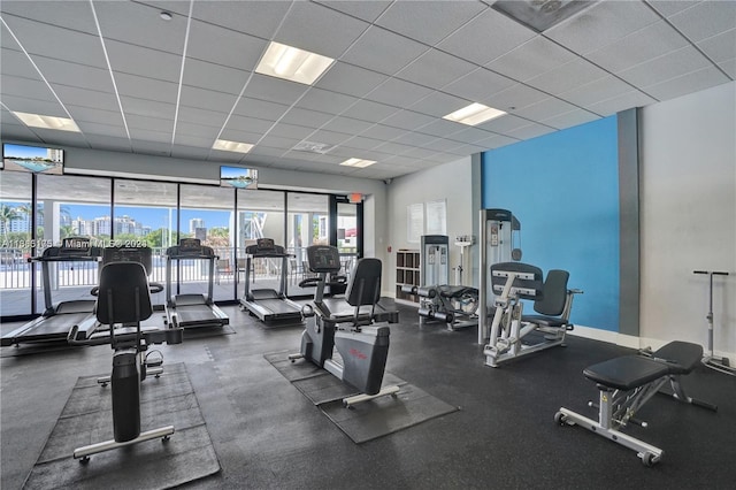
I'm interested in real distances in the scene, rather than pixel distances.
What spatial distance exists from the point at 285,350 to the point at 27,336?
10.3ft

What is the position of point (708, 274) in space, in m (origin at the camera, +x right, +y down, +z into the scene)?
(3.81, 0.33, 3.86)

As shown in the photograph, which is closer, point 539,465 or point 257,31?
point 539,465

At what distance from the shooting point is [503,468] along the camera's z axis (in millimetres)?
2076

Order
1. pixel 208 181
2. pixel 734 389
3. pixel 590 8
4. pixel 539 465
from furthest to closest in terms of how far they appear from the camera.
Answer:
1. pixel 208 181
2. pixel 734 389
3. pixel 590 8
4. pixel 539 465

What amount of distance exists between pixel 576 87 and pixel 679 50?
2.91ft

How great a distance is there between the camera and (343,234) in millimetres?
9359

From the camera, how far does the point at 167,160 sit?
6.66m

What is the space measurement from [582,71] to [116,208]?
794cm

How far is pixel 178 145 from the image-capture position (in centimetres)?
595

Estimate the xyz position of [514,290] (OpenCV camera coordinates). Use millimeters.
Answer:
(1743, 540, 4109)

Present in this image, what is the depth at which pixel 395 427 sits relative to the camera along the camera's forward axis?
8.32ft

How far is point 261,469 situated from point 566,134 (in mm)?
5781

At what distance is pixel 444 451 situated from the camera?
225 cm

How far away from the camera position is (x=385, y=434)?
2441 millimetres

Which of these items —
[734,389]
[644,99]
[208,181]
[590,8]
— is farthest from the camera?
[208,181]

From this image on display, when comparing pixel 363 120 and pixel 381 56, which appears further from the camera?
pixel 363 120

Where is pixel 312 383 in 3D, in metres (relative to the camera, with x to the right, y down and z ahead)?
(-0.54, 1.34, 3.34)

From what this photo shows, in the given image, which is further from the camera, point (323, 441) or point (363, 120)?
point (363, 120)

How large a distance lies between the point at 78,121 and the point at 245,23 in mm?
3667

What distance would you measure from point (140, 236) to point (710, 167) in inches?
366

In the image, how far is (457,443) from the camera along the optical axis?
2.34m

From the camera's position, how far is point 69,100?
13.4ft
